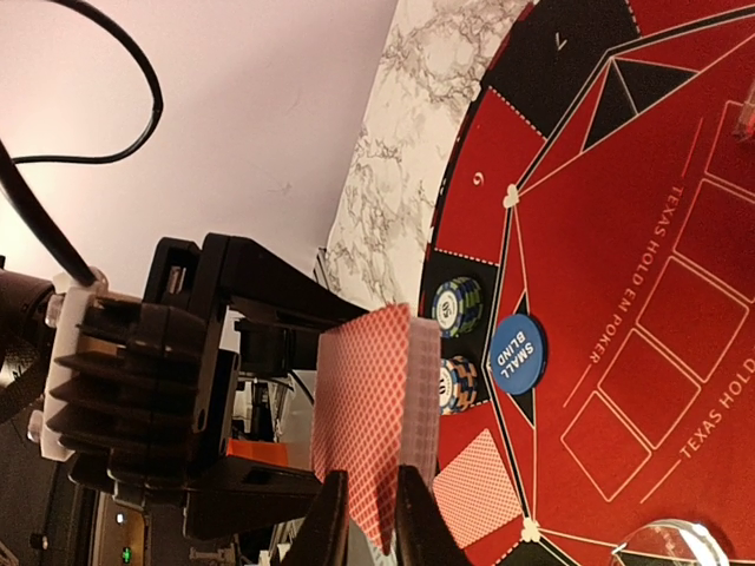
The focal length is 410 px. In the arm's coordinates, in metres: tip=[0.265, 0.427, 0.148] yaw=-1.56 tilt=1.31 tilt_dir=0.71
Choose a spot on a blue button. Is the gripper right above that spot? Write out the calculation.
Blue button: at (517, 354)
Spot straight below the gripper: (648, 436)
Gap right in the image ≈ -0.079 m
Gap up in the image ≈ 0.056 m
Image right, in the arm's axes = (cos(yaw), sin(yaw)) = (cos(-1.56), sin(-1.56)) = (0.011, -1.000)
Image up, in the arm's axes = (-sin(yaw), cos(yaw)) = (1.000, 0.011)
Move = gap right × image right + gap up × image up = -0.079 × (0.011, -1.000) + 0.056 × (1.000, 0.011) = (0.055, 0.080) m
Target = tip + move = (0.265, 0.427) + (0.055, 0.080) = (0.320, 0.507) m
Length of the move = √(0.055² + 0.080²) = 0.097 m
Lined up (within 0.02 m)? 0.097 ≥ 0.02, so no
